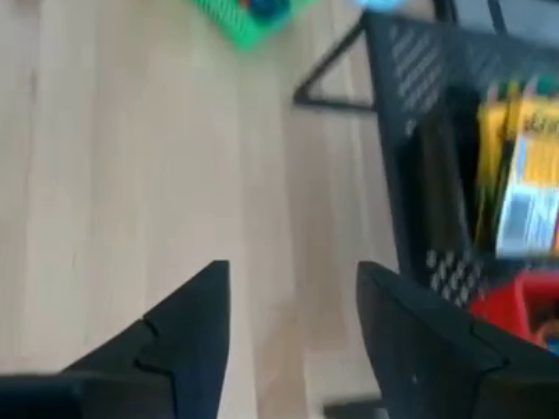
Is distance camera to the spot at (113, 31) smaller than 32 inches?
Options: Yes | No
Yes
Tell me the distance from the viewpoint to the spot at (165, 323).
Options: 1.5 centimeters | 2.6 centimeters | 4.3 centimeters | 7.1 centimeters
7.1 centimeters
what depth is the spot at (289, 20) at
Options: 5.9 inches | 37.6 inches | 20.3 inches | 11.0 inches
20.3 inches
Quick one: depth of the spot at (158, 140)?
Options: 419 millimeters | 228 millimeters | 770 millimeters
419 millimeters
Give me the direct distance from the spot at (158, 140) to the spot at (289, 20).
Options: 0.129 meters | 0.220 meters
0.220 meters
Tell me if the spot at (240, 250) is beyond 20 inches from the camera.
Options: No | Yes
No
